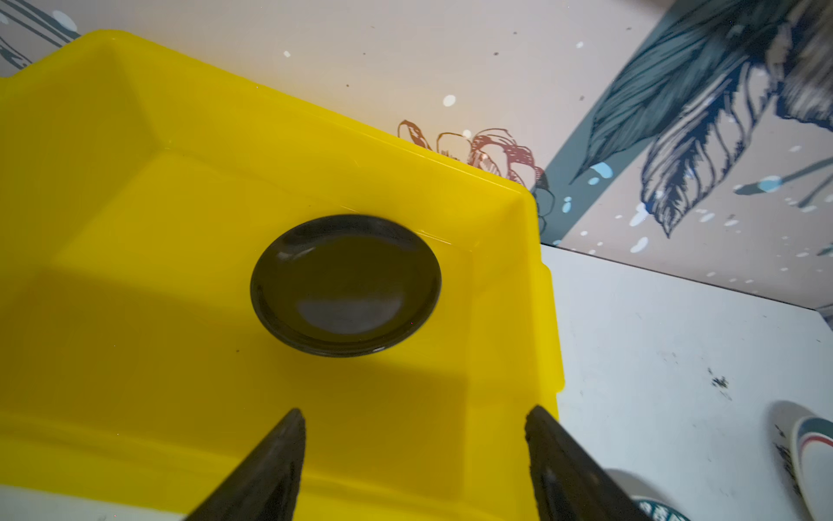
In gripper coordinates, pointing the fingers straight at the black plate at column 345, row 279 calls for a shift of 6 cm left and 5 cm down.
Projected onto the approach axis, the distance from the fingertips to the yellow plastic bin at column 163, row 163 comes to 22 cm.
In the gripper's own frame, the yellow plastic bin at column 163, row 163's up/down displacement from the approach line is 4 cm up.
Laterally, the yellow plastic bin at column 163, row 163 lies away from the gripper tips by 23 cm left.
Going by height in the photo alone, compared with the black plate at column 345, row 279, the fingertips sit lower.
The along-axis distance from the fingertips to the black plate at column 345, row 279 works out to 17 cm.
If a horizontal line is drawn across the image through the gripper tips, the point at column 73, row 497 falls below it.
